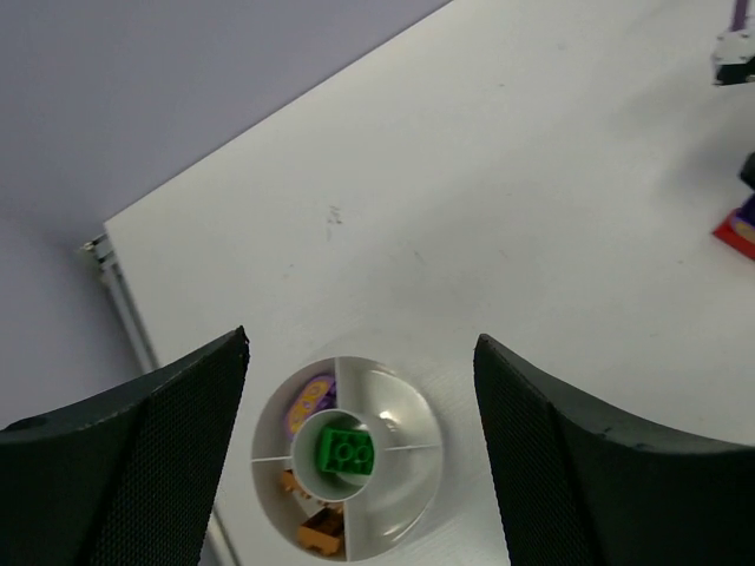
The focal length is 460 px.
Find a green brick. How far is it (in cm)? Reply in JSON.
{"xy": [346, 452], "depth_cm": 36.7}
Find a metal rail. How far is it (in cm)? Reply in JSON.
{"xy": [118, 289], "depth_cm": 55.3}
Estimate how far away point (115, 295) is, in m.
0.56
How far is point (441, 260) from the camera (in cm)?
47.5
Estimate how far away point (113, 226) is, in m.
0.57
